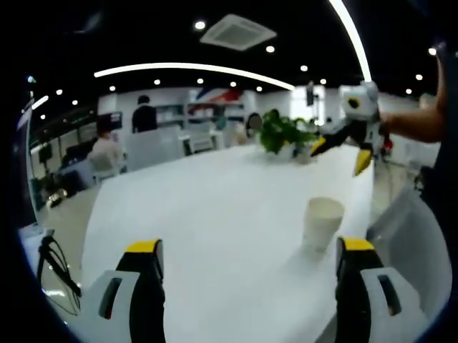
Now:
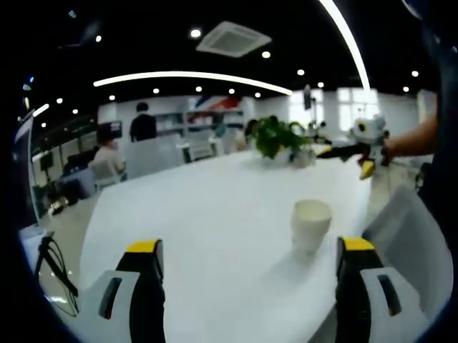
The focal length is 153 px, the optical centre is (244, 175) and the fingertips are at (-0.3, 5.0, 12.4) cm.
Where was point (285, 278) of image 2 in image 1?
[292, 276]
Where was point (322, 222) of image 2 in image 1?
[334, 219]
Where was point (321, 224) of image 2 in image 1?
[334, 221]
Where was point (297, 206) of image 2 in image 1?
[310, 204]
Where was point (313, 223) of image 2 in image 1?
[327, 220]
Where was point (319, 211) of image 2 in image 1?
[332, 208]
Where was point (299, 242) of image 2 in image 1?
[311, 237]
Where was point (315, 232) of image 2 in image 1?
[327, 229]
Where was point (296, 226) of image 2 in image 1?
[309, 222]
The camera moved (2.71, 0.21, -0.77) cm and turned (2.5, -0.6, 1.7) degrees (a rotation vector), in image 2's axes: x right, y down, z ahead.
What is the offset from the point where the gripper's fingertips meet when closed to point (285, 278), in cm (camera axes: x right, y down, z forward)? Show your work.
Match in image 1: (292, 276)
Lens distortion: too large to triangulate
Depth by eye ≈ 22.1 cm
Right of the camera ≈ 7.4 cm
Down from the camera ≈ 18.4 cm
Offset = (right, down, depth) − fingertips = (7.4, 18.4, 22.1) − (-0.3, 5.0, 12.4) = (7.7, 13.4, 9.7) cm
Between the fingers? no
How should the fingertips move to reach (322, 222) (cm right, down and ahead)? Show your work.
Match in image 1: (334, 219)
Lens distortion: too large to triangulate
Depth by eye ≈ 20.5 cm
Right of the camera ≈ 12.0 cm
Down from the camera ≈ 7.2 cm
Offset = (right, down, depth) − fingertips = (12.0, 7.2, 20.5) − (-0.3, 5.0, 12.4) = (12.3, 2.2, 8.1) cm
Between the fingers? no
